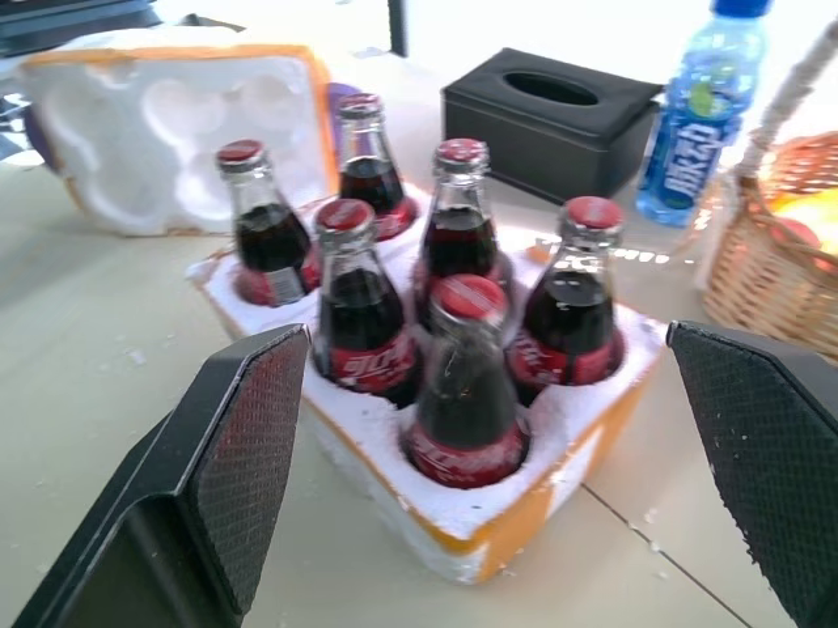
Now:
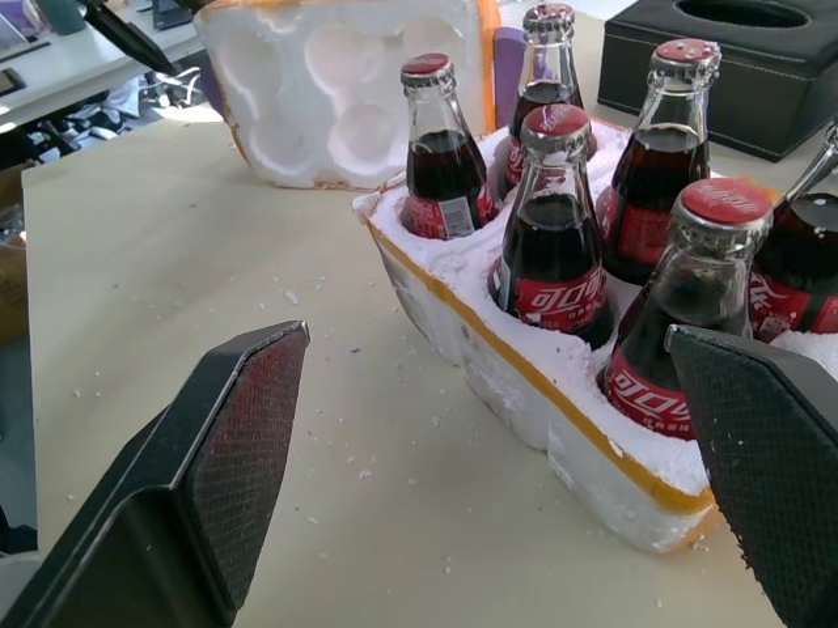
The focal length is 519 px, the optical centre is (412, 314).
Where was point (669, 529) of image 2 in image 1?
[462, 566]
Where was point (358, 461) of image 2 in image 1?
hidden
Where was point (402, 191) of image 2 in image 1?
[236, 258]
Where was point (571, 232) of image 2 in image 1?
[371, 308]
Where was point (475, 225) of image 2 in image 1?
[304, 291]
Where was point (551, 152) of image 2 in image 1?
[342, 243]
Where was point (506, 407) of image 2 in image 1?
[336, 462]
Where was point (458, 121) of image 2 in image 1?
[279, 197]
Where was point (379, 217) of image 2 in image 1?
[213, 285]
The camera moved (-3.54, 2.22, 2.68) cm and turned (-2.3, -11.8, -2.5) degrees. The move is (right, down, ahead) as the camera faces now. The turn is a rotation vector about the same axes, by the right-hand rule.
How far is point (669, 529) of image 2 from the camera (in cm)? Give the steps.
Match in image 1: (462, 566)
Lens distortion: small
With the camera's turn undone = (462, 566) rotated by (2.3, 11.8, 2.5) degrees = (561, 554)
Parallax in x = 561 − 669 = -108 px
Pixels from centre = 561 − 412 = 149 px
Depth = (focal length × move right − pixels from centre × move ahead) ÷ parallax = (519 × (-3.54) − 149 × 2.68) ÷ (-108) = (-1837.26 − 399.32) ÷ (-108) = -2236.58 ÷ (-108) = 20.7 cm
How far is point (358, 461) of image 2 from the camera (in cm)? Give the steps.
Match in image 1: hidden, so can't triangulate
Estimated depth ≈ 30.6 cm
